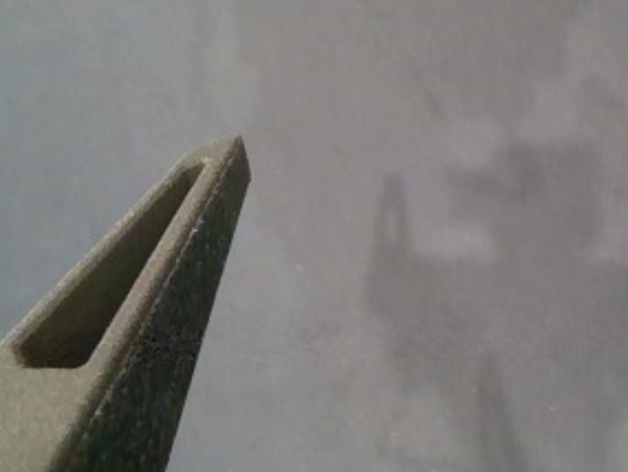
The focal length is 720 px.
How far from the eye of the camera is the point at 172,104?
0.316 metres

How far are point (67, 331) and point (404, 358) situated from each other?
0.750 ft

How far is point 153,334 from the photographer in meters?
0.092

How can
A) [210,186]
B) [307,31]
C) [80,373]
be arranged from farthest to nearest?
[307,31] > [210,186] > [80,373]

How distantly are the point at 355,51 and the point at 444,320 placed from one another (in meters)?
0.118

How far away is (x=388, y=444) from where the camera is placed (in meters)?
0.316

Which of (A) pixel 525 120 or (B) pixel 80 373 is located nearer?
(B) pixel 80 373

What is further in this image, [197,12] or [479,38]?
[197,12]

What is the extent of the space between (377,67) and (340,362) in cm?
12.7

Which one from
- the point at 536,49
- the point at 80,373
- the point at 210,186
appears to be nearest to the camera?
the point at 80,373

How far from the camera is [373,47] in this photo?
29.1 cm

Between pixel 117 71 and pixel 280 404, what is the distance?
0.159 m

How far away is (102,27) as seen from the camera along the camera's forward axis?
31.9 cm

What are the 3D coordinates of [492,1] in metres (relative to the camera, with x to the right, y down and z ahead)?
(0.071, -0.095, 0.276)

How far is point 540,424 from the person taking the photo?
0.297 m

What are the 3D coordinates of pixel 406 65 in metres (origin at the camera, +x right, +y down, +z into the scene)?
(0.038, -0.070, 0.289)

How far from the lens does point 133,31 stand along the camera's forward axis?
0.316 m

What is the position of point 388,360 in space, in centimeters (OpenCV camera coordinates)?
(3.3, 5.3, 31.0)

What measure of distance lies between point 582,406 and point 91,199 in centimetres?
22.8

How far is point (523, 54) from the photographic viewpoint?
0.276 metres

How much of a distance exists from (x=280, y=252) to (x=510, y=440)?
12.6cm

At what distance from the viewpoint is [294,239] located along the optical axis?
31.3cm

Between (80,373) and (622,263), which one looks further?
(622,263)
